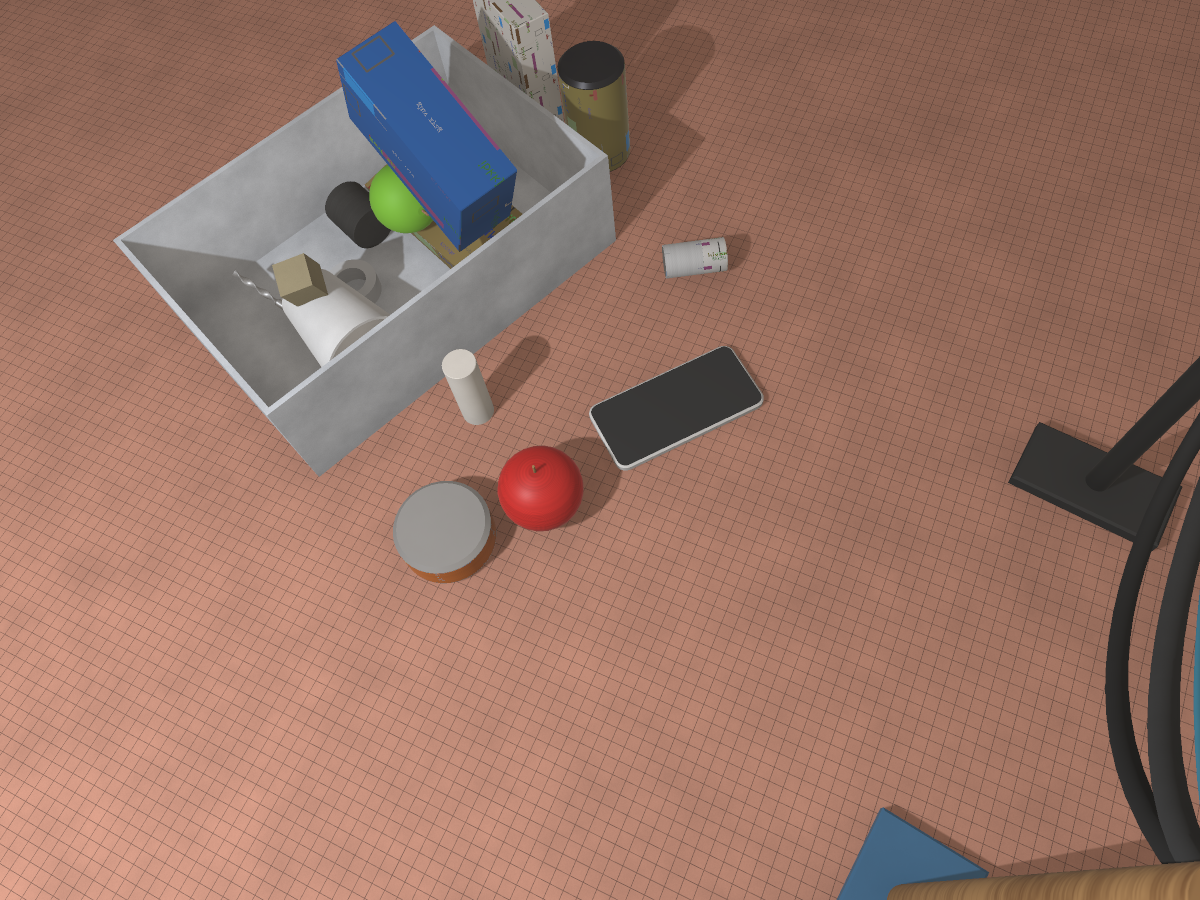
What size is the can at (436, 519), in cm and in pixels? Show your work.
Physical size ~ 8.9 cm
Opposite edges: (418, 489), (470, 575)
Size in the image = sqrt((470 - 418)**2 + (575 - 489)**2) = 100 px
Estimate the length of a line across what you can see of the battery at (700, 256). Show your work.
Physical size ~ 6.2 cm
Opposite edges: (663, 261), (726, 253)
Size in the image = sqrt((726 - 663)**2 + (261 - 253)**2) = 64 px
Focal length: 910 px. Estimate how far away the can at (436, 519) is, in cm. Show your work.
Depth = focal length * physical size / size in the image = 910 * 8.9 / 100 = 81.0 cm
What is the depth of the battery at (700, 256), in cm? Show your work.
Depth = focal length * physical size / size in the image = 910 * 6.2 / 64 = 88.2 cm
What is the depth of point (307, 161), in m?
0.93
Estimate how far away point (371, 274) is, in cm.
91.9
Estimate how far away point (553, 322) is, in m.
0.90
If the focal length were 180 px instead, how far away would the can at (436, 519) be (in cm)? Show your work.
Depth = focal length * physical size / size in the image = 180 * 8.9 / 100 = 16.0 cm
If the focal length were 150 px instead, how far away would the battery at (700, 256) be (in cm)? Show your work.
Depth = focal length * physical size / size in the image = 150 * 6.2 / 64 = 14.5 cm
